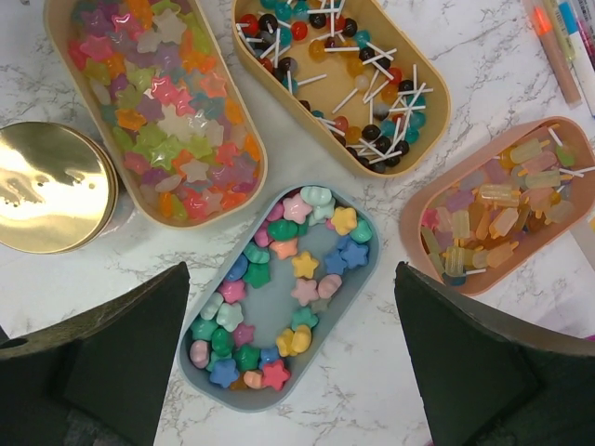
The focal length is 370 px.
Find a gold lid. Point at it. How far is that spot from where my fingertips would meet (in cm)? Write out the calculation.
Where the fingertips would meet: pixel (291, 274), depth ≈ 14.9 cm
Gold lid: pixel (59, 186), depth ≈ 22.5 cm
Forward = object depth - fingertip depth = 22.5 - 14.9 = 7.6 cm
Right of the fingertips ≈ -14.6 cm
Down from the fingertips ≈ -4.4 cm
Distance = √(forward² + right² + down²) = √(7.6² + (-14.6)² + (-4.4)²) = 17.0 cm
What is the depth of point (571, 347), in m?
0.068
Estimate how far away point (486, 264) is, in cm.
33.8
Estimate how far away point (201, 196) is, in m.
0.290
